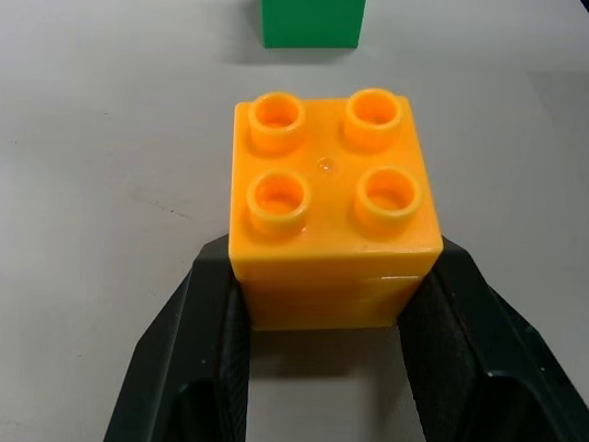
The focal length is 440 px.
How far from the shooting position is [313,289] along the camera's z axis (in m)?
0.076

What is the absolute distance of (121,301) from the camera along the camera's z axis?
91 mm

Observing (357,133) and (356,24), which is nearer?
(357,133)

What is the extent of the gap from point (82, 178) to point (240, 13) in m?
0.079

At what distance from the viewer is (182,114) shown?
121 mm

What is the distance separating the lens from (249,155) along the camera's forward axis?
0.077 meters

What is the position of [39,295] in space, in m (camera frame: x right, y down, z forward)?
(-0.056, 0.016, 0.092)

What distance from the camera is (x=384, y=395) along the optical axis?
0.268 feet

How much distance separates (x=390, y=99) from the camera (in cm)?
7.8

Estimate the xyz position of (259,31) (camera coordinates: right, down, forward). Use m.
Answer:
(-0.011, -0.062, 0.141)

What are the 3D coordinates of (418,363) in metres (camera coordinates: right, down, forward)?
(0.023, 0.026, 0.081)

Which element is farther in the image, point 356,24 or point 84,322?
point 356,24

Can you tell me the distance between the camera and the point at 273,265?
0.068 m

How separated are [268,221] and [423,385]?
43mm

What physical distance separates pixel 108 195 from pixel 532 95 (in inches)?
4.88

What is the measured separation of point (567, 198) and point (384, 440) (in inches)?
3.00

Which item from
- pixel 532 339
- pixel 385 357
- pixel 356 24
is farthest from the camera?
pixel 356 24

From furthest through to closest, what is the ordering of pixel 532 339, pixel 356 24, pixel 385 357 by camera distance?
pixel 356 24, pixel 385 357, pixel 532 339

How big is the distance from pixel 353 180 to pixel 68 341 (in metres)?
0.066

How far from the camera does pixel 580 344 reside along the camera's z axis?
0.088m

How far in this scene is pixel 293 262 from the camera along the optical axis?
0.222ft

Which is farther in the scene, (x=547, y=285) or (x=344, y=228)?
(x=547, y=285)

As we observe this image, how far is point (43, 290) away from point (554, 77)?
6.07 inches
